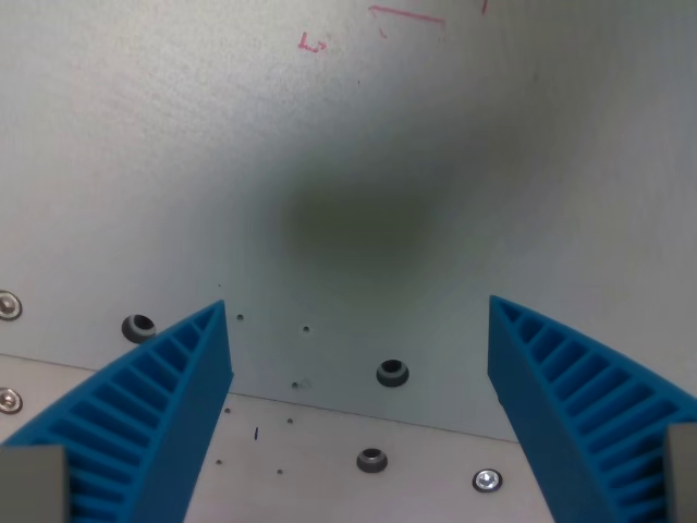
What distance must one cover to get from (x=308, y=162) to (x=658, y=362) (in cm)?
21.9

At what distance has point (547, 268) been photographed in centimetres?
34.2

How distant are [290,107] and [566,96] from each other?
0.423 ft

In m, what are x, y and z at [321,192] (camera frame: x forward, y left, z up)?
(0.327, 0.015, 0.038)

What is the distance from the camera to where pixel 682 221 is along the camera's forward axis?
0.332 m

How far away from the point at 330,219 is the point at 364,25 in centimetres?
9.3

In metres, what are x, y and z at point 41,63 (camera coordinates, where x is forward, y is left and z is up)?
(0.303, 0.142, 0.094)

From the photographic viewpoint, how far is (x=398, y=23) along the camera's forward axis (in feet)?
0.969

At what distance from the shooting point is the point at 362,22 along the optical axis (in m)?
0.295

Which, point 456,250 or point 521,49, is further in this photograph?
point 456,250

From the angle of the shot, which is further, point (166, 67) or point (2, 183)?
point (2, 183)

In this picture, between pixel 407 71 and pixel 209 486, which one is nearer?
pixel 407 71

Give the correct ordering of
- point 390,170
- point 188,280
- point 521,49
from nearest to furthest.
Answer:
point 521,49
point 390,170
point 188,280

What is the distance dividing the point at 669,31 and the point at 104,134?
0.264m

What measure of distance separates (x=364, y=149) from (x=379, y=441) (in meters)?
0.172

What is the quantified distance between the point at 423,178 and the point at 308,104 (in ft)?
0.216

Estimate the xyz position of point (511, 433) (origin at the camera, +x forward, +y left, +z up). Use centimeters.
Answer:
(38.0, -9.1, -9.5)

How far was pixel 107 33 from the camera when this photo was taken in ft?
0.977

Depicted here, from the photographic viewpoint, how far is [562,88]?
1.004 feet

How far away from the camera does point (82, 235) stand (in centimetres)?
33.9

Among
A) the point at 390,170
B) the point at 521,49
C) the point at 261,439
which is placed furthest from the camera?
the point at 261,439

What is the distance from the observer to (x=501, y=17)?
294 millimetres

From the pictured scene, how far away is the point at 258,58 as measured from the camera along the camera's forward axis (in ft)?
0.990
